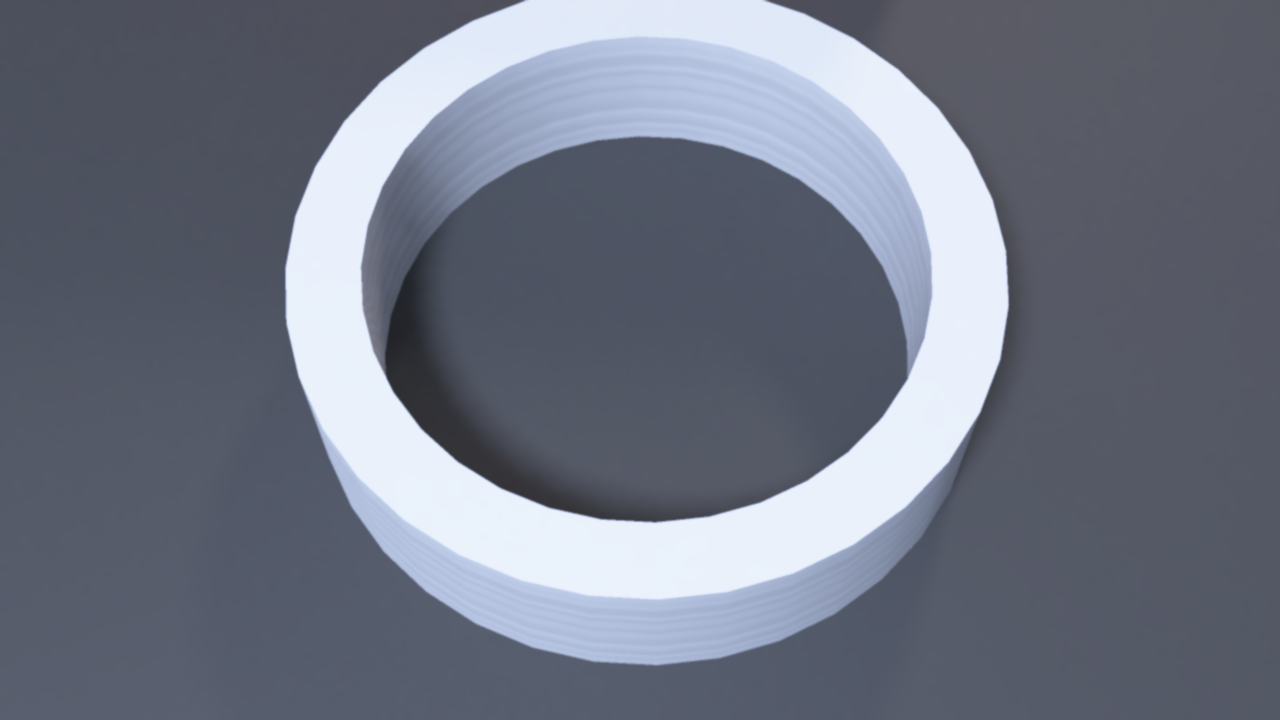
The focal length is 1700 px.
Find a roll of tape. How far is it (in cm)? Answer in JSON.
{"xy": [666, 89], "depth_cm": 25.5}
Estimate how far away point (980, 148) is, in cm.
26.5
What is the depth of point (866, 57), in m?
0.243
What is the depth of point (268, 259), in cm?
25.5
